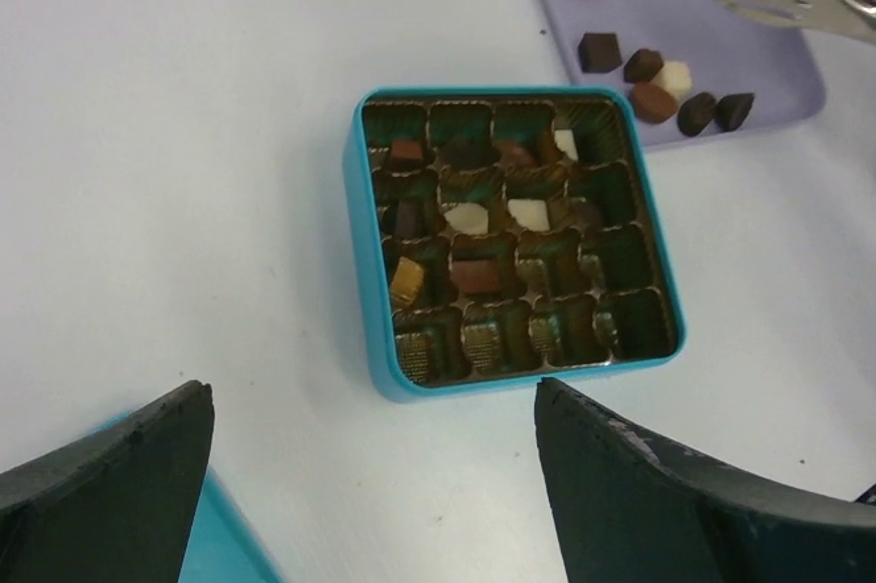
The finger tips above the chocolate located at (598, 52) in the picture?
no
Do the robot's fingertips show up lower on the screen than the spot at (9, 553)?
no
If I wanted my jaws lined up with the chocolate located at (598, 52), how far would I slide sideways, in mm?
167 millimeters to the right
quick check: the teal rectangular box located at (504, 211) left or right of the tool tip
right
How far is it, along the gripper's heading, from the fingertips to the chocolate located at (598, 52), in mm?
approx. 339 millimeters
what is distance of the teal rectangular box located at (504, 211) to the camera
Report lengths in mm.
approx. 355 millimeters
